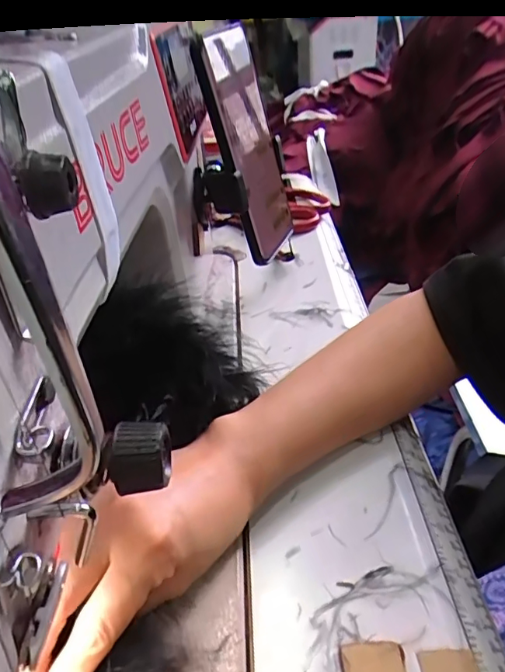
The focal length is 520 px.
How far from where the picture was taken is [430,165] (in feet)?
5.46

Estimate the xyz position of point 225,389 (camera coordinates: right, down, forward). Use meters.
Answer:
(-0.015, 0.029, 0.285)

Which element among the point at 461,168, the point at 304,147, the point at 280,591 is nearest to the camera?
the point at 280,591

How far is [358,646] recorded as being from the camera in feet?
0.74

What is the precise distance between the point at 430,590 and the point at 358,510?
2.04 inches

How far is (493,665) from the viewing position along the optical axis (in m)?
0.23

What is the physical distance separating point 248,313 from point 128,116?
0.23m

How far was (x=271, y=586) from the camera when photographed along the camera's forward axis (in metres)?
0.25

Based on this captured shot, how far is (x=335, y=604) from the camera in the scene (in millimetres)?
240

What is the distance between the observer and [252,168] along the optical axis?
38.0cm

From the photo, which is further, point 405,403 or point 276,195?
point 276,195

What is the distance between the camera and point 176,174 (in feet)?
1.10

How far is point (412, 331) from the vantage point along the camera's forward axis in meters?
0.32

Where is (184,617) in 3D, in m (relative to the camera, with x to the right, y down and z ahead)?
(-0.031, 0.129, 0.238)

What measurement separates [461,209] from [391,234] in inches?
12.00

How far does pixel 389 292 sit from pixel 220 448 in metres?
1.55

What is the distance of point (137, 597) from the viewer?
206mm

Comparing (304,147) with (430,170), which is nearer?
(430,170)

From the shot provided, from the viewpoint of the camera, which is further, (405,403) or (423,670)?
(405,403)

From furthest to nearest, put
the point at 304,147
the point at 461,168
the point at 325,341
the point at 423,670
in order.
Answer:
the point at 304,147 > the point at 461,168 > the point at 325,341 > the point at 423,670

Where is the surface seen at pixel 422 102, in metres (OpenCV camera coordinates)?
(0.500, -0.690, 1.534)

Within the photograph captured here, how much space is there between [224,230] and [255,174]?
7.41 inches

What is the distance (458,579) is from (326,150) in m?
1.78
